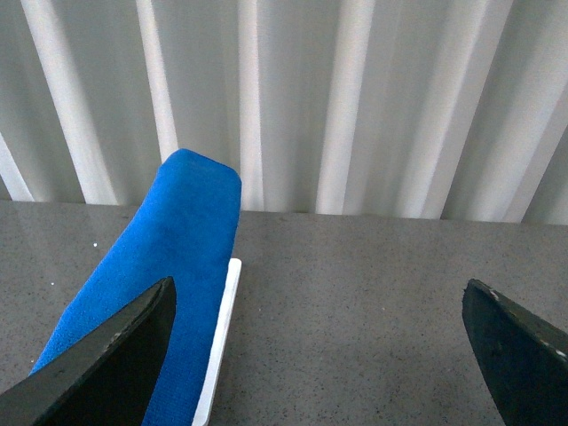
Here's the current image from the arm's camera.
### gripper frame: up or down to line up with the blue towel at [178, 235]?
down

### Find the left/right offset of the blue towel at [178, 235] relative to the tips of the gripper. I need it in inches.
4.3in to the left

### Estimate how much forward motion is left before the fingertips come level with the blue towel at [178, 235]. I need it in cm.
20.6cm

